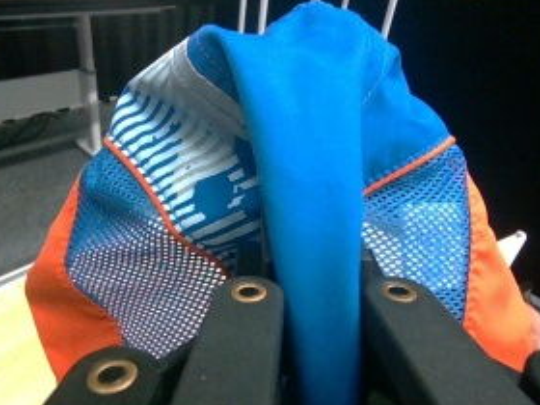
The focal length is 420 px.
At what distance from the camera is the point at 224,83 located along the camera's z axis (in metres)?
0.10

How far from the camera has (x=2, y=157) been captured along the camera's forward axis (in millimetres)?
1828

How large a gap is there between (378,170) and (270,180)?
3.7 centimetres

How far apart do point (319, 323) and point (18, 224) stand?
1676 mm

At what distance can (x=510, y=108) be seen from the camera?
113.1 cm

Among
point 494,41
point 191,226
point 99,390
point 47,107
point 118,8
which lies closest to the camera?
point 99,390

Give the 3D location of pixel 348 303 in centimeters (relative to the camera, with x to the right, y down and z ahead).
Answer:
(1.5, 1.9, 7.8)

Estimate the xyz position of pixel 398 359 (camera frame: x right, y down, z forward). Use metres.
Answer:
(0.019, 0.023, 0.061)

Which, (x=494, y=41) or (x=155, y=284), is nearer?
(x=155, y=284)

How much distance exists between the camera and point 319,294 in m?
0.08

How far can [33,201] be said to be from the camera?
1.60m

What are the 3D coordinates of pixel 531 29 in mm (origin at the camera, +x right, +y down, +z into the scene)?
(636, -420, 1038)

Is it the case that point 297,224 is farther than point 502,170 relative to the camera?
No

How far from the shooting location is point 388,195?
109 millimetres

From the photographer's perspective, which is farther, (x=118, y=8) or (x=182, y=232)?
(x=118, y=8)

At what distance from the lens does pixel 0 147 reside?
1884 millimetres

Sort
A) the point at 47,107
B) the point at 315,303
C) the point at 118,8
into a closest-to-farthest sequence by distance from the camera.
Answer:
the point at 315,303 < the point at 118,8 < the point at 47,107

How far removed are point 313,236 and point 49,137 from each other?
2.26m

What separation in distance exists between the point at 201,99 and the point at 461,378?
3.38 inches

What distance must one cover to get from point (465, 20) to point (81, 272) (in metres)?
1.25

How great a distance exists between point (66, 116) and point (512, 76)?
2074 mm

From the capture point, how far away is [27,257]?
1.36 metres

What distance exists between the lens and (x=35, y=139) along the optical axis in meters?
1.99
